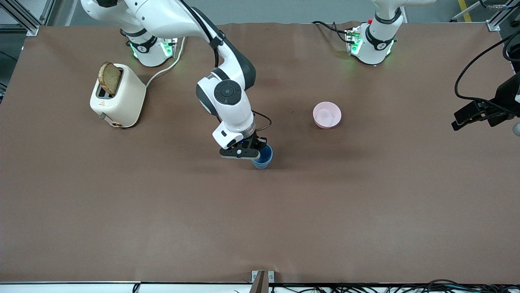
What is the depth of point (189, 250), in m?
1.003
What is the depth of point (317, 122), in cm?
116.9
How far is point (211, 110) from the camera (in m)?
0.721
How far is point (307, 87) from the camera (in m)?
1.237
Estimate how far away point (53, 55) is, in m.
1.335
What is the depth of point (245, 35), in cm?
134.3
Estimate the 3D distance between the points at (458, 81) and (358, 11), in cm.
155.5
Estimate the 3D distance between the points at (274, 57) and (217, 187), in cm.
67.3
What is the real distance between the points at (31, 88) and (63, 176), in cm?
50.2
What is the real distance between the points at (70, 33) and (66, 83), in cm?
30.4
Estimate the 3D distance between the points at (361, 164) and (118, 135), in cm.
105.6
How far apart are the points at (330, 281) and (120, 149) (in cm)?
99.1
